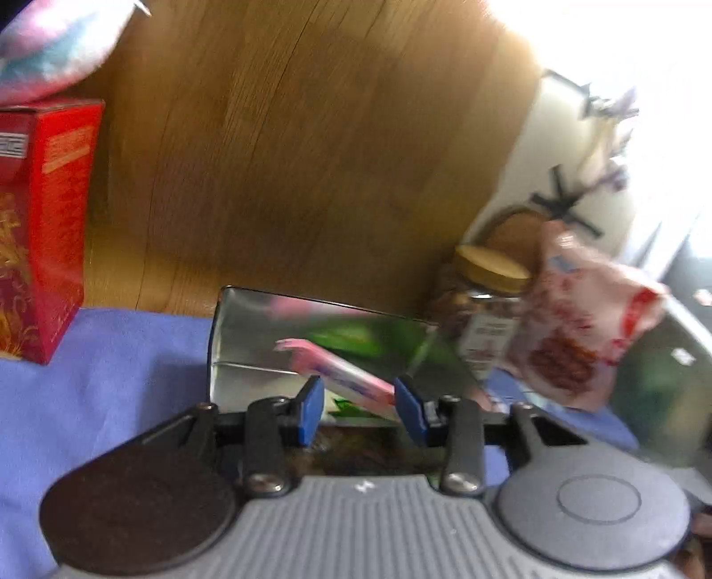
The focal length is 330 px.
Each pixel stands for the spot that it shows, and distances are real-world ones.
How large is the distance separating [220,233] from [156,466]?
0.285 m

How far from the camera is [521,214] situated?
39.4cm

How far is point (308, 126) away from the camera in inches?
10.34

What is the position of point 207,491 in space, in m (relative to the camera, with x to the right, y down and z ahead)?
(-0.031, 0.037, 0.053)

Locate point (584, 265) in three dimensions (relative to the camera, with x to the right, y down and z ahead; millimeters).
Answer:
(301, -56, 378)

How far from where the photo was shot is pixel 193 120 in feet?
0.743

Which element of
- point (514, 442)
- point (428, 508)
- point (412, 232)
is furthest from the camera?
point (412, 232)

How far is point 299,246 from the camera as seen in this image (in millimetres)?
340

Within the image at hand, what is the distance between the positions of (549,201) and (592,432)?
1.152 ft

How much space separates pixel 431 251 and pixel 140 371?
0.337 meters

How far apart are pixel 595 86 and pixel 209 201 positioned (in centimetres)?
51.8

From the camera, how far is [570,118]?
0.330 meters

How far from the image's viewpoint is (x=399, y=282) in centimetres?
40.9

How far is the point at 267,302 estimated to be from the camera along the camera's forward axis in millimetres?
255

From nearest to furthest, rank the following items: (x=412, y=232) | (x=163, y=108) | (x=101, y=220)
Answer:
(x=163, y=108) → (x=101, y=220) → (x=412, y=232)

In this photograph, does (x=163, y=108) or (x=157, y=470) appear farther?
(x=163, y=108)

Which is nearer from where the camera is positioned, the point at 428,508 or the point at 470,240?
the point at 428,508

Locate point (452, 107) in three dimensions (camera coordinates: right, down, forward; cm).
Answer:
(8.8, -19.8, 28.0)

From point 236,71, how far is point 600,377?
0.582 meters

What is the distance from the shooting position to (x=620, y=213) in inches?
18.62

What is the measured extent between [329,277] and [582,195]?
0.403 metres

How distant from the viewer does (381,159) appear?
11.87 inches
